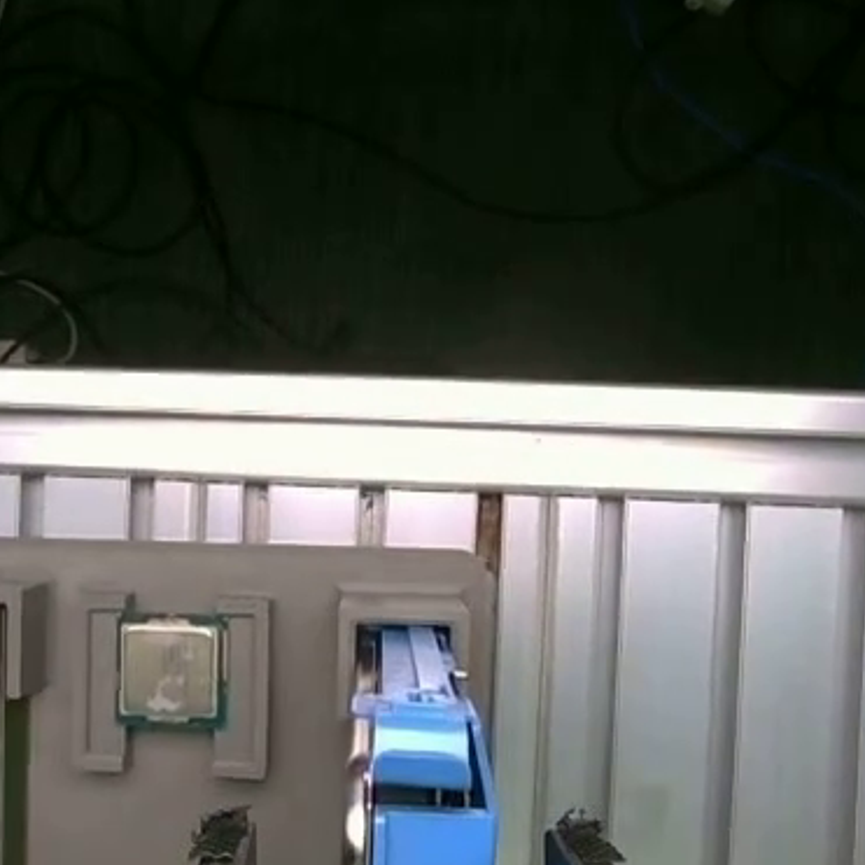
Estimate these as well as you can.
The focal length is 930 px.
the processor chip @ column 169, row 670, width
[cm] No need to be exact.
about 3 cm

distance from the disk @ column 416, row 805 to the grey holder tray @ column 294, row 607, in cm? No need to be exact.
about 15 cm

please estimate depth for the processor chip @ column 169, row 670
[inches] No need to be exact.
about 12 in

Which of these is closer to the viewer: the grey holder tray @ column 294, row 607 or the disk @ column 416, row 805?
the disk

